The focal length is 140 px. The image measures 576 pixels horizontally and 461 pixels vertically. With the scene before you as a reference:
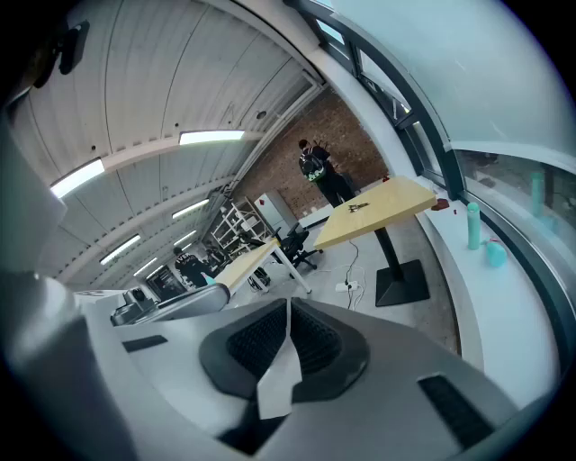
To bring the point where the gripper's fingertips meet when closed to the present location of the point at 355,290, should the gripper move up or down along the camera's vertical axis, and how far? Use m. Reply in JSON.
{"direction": "down", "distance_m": 0.508}

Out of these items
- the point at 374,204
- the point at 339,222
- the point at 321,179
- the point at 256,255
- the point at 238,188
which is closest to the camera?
the point at 374,204

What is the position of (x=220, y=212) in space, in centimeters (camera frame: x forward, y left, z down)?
(529.4, 289.1, -76.9)

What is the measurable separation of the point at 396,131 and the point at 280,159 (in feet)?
9.03

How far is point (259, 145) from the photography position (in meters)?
2.94

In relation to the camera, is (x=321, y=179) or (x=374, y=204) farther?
(x=321, y=179)

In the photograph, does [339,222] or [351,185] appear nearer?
[339,222]

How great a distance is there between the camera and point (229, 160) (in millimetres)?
3442

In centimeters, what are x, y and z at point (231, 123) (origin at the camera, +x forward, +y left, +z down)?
(217.0, 113.9, -210.6)

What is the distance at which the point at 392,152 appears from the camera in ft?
4.49

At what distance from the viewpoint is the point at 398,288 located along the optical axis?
2.766 feet

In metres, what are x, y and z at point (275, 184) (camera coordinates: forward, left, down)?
(3.810, 0.395, -1.339)

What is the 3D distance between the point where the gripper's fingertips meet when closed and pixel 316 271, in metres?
1.84

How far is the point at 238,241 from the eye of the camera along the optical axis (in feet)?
17.53

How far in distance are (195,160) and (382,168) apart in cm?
400.0

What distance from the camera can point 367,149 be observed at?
2.35 metres

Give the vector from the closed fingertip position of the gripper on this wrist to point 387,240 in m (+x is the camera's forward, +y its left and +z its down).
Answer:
(0.675, -0.648, 0.015)

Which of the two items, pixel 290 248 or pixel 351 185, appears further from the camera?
pixel 351 185

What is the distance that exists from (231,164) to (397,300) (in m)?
4.62

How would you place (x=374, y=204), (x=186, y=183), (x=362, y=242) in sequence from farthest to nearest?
1. (x=186, y=183)
2. (x=362, y=242)
3. (x=374, y=204)

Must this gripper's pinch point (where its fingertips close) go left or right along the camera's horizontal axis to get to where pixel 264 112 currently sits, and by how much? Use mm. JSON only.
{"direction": "left", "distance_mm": 427}

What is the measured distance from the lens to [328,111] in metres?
2.30

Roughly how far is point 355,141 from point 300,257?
259.0 centimetres

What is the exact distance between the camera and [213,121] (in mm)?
1820

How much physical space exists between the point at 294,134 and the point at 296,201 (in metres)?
1.73

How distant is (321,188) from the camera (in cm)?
233.5

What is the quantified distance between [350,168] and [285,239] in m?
2.15
